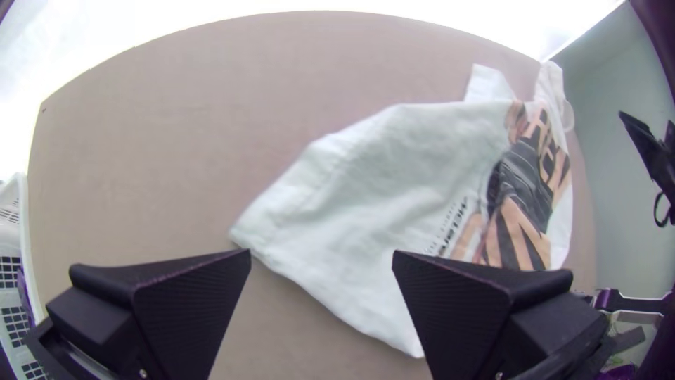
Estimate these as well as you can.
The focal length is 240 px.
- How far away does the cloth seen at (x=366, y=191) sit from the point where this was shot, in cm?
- approximately 20.3 cm
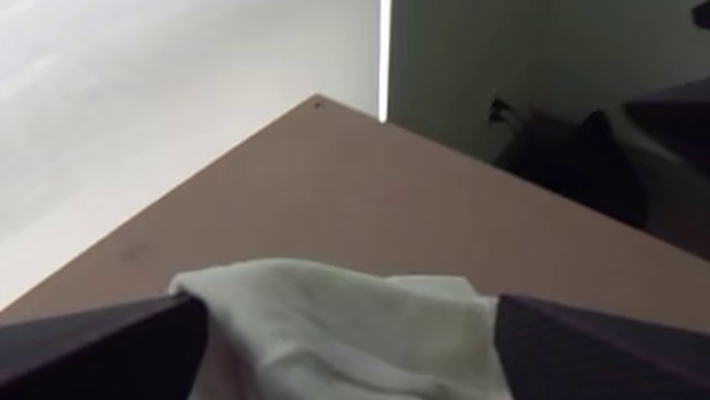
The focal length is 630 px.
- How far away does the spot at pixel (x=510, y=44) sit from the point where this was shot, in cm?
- approximately 150.7 cm
